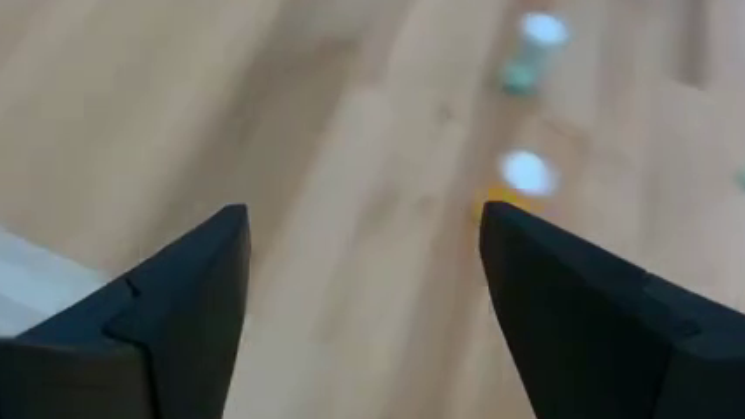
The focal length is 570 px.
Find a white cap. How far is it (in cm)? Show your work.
Position in the image: (529, 177)
Opposite edges: (503, 161), (555, 186)
Size in the image = √((555 − 503)² + (186 − 161)²) = 58 px
True size ≈ 3.1 cm
Distance from the camera = focal length × true size ÷ size in the image = 570 × 3.1 ÷ 58 = 30.5 cm
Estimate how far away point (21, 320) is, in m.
0.173
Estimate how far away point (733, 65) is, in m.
0.459
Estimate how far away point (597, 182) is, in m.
0.390
